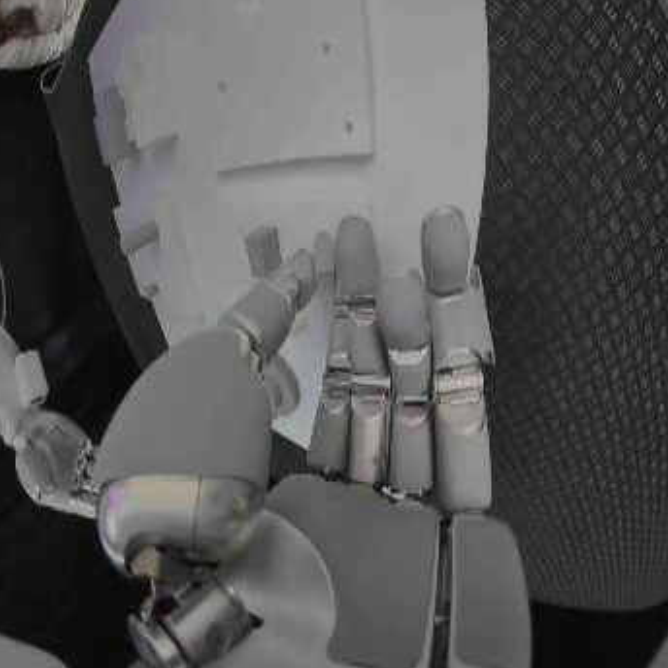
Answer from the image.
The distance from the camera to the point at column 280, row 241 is 15.2 cm.
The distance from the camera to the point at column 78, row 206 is 36.9 cm.
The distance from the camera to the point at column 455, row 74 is 8.4 cm.
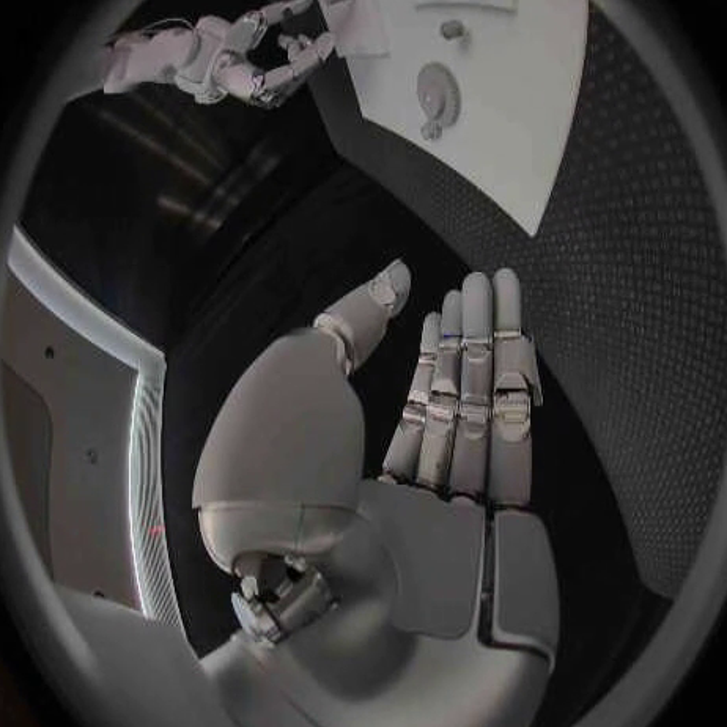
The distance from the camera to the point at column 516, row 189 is 15.8 cm.
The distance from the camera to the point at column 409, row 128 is 24.8 cm.
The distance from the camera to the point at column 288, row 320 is 113.8 cm.
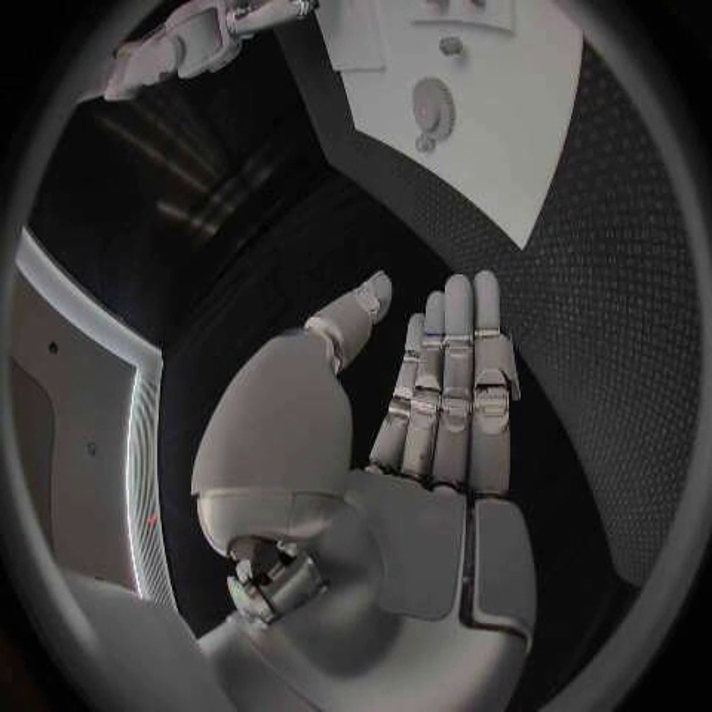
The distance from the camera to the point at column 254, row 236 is 145.1 cm.
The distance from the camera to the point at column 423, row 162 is 24.2 cm.
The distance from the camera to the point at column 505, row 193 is 15.5 cm.
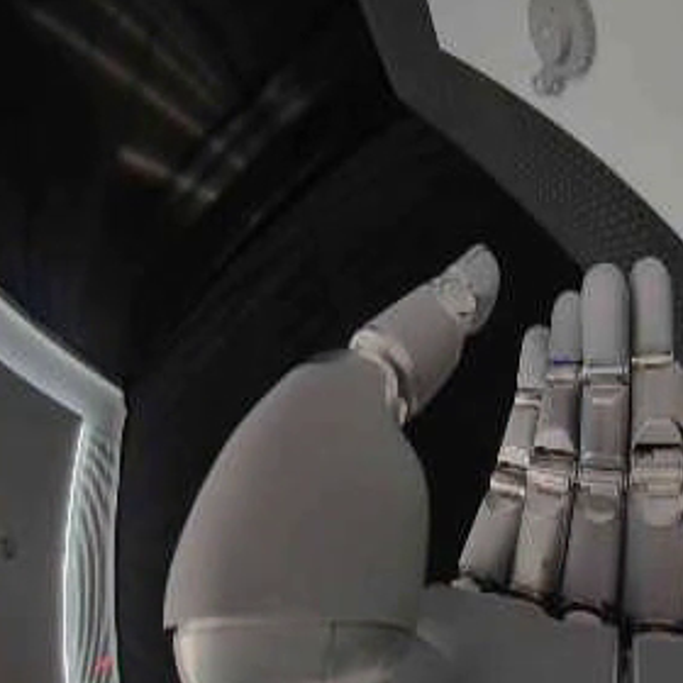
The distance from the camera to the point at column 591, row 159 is 21.8 cm.
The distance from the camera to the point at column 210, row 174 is 157.9 cm.
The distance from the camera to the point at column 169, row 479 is 133.9 cm.
